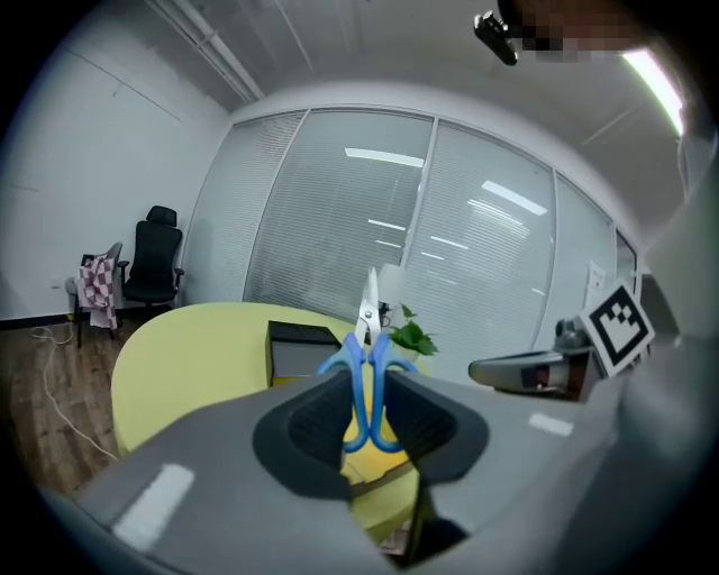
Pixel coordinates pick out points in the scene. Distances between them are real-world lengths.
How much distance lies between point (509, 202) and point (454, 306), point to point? 83.2 cm
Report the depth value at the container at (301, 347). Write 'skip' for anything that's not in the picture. 41.4 cm
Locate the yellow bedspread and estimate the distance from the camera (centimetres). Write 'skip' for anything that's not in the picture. skip
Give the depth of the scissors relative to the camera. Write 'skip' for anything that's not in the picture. 50.2 cm
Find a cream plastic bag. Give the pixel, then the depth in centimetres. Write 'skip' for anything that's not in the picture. skip
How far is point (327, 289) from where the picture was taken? 106.4 cm
